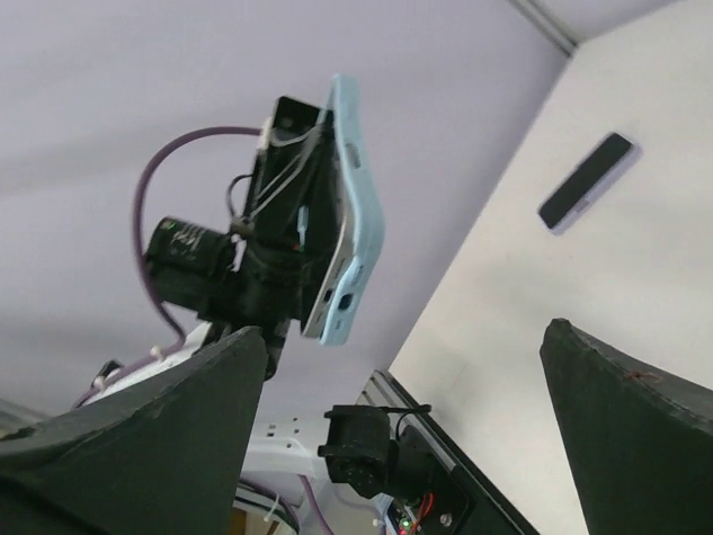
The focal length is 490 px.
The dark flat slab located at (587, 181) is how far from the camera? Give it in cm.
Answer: I'd estimate 63.0 centimeters.
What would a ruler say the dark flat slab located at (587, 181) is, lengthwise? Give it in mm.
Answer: It measures roughly 144 millimeters.
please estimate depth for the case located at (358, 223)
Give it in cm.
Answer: It's about 18.4 centimeters away.
